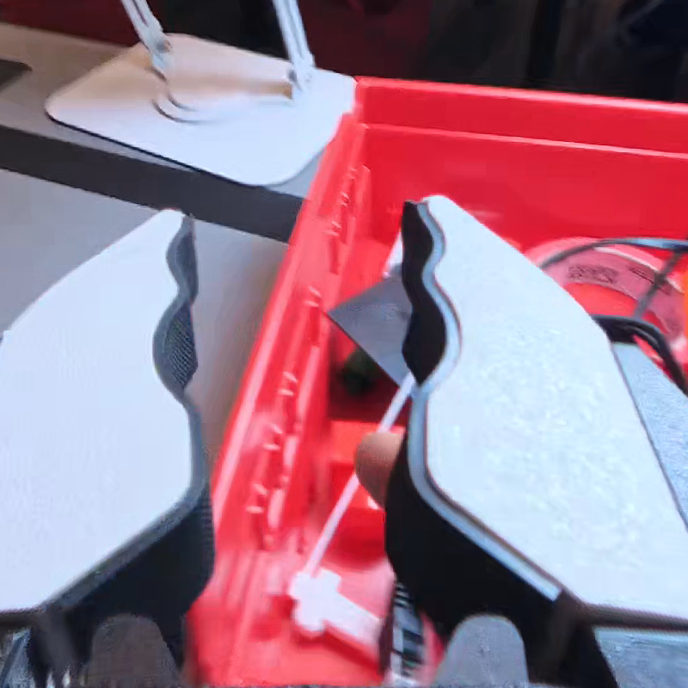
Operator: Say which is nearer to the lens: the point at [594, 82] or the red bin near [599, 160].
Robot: red bin near [599, 160]
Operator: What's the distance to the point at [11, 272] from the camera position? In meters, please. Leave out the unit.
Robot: 0.405
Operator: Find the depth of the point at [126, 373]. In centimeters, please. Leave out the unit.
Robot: 8.7
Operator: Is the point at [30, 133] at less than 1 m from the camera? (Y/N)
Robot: Y
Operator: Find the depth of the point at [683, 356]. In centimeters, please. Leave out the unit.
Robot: 33.9
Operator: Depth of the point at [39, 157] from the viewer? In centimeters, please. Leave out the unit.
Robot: 48.0
